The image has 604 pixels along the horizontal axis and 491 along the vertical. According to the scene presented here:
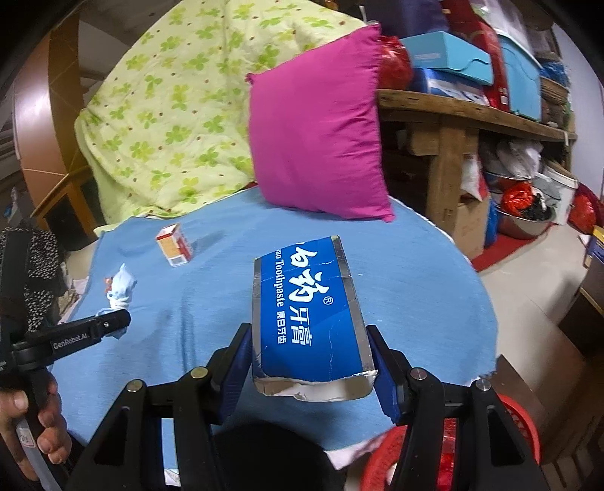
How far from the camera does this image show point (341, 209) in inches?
16.88

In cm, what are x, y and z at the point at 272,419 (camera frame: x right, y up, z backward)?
(-3.3, -15.2, -19.4)

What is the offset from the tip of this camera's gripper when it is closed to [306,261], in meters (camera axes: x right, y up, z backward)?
(-0.001, 0.039, -0.004)

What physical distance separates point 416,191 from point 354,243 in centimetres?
46.5

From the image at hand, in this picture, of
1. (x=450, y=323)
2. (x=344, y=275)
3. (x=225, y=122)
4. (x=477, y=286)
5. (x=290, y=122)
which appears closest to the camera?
(x=344, y=275)

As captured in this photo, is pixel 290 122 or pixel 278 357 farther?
pixel 290 122

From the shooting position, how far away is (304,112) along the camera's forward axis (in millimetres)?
342

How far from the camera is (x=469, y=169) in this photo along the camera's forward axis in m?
0.55

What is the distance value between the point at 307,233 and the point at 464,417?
0.41 m

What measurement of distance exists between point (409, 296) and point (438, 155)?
40.3 centimetres

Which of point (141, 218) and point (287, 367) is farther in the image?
point (141, 218)

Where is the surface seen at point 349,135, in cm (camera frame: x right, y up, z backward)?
(7.1, 21.1, -32.6)

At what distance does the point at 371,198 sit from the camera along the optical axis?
40.0cm

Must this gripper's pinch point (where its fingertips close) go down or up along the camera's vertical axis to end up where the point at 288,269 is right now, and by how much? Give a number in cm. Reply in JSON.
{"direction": "up", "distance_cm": 3.5}

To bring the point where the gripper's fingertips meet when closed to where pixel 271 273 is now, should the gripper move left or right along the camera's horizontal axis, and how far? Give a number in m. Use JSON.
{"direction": "left", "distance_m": 0.021}

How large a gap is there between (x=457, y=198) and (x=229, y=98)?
99.5 centimetres

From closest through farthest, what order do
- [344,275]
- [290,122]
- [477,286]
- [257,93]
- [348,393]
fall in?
[348,393] → [344,275] → [477,286] → [290,122] → [257,93]

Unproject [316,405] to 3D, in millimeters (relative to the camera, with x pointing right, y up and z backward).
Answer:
(11, -142, -207)

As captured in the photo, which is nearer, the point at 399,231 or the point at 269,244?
the point at 399,231

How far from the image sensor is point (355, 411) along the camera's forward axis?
0.677 feet

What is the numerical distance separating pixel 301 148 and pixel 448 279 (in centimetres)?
32.7

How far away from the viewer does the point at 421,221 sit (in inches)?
16.04

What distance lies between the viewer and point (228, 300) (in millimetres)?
336

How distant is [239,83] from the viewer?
65.9 cm

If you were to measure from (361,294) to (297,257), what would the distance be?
0.19 meters

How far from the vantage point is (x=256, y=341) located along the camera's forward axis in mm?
103

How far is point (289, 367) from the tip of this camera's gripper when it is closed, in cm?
3.9
